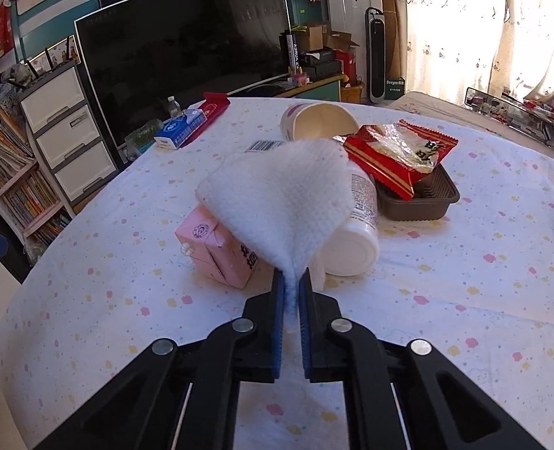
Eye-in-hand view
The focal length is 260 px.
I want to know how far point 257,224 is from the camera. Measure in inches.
~5.5 in
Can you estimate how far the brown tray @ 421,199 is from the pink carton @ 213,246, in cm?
~15.1 cm
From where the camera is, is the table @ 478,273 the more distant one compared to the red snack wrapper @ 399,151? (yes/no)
no
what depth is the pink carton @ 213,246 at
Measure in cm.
~14.4 cm
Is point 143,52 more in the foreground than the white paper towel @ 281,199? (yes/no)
no
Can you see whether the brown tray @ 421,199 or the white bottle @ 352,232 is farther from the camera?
the brown tray
